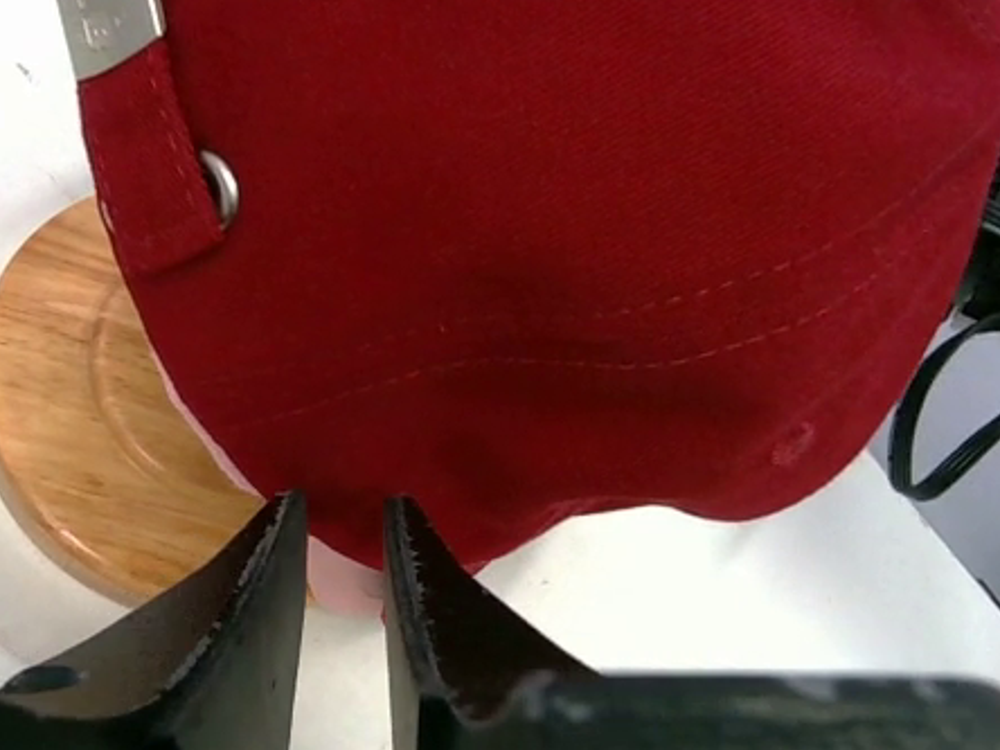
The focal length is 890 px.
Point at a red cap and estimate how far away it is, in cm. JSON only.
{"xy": [564, 174], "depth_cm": 11.1}
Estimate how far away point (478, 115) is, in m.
0.109
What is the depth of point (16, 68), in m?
0.318
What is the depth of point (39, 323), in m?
0.263
